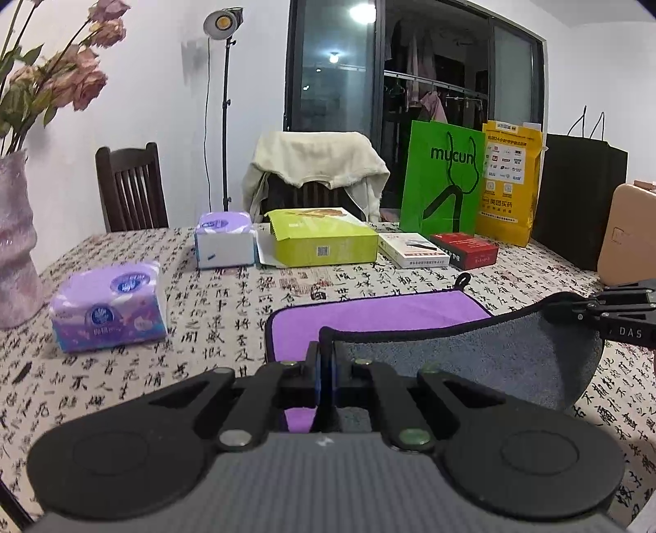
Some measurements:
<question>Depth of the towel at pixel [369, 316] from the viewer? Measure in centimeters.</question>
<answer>35.9 centimeters</answer>
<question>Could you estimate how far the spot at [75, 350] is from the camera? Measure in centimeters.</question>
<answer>24.5 centimeters</answer>
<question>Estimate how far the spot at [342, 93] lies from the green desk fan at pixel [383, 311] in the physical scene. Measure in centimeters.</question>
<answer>no green desk fan in view</answer>
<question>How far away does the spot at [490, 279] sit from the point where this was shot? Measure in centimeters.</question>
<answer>48.0 centimeters</answer>
